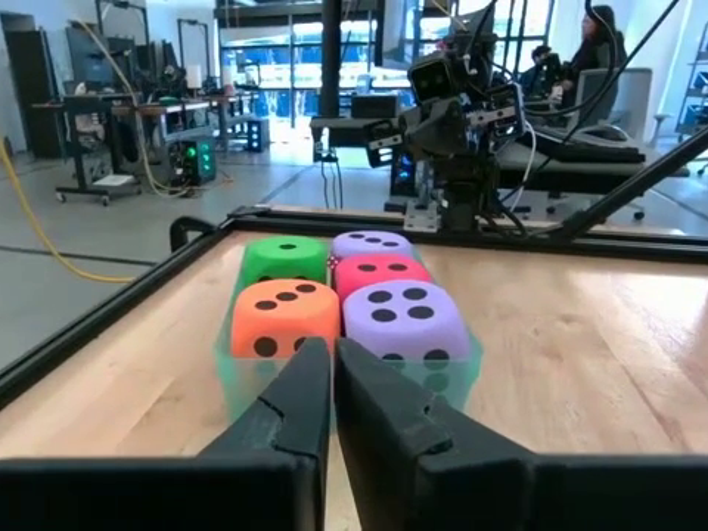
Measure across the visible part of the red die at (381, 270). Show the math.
True size ≈ 7.8 cm
Endpoints: (335, 282), (417, 262)
Apparent size = √((417 − 335)² + (282 − 262)²) = 84 px
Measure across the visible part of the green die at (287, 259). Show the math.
True size ≈ 8.2 cm
Endpoints: (243, 262), (327, 258)
Apparent size = √((327 − 243)² + (262 − 258)²) = 84 px
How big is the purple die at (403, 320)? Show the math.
True size ≈ 8.0 cm
Endpoints: (344, 320), (462, 320)
Apparent size = 462 − 344 = 118 px
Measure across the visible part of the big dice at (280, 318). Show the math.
True size ≈ 7.8 cm
Endpoints: (233, 318), (339, 318)
Apparent size = 339 − 233 = 106 px
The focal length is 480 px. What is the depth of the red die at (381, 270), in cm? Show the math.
Depth = focal length × true size / apparent size = 480 × 7.8 / 84 = 44.6 cm
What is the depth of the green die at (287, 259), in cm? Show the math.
Depth = focal length × true size / apparent size = 480 × 8.2 / 84 = 46.9 cm
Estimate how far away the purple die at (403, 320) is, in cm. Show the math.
Depth = focal length × true size / apparent size = 480 × 8.0 / 118 = 32.5 cm
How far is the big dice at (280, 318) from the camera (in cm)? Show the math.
Depth = focal length × true size / apparent size = 480 × 7.8 / 106 = 35.3 cm
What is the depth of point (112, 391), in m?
0.399
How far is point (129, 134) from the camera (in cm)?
491.8
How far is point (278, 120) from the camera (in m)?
5.563
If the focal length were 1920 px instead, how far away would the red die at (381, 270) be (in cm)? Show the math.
Depth = focal length × true size / apparent size = 1920 × 7.8 / 84 = 178.3 cm
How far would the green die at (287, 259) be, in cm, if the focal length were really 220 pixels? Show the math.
Depth = focal length × true size / apparent size = 220 × 8.2 / 84 = 21.5 cm
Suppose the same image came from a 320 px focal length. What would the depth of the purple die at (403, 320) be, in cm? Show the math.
Depth = focal length × true size / apparent size = 320 × 8.0 / 118 = 21.7 cm
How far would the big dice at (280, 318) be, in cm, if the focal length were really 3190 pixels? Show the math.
Depth = focal length × true size / apparent size = 3190 × 7.8 / 106 = 234.7 cm
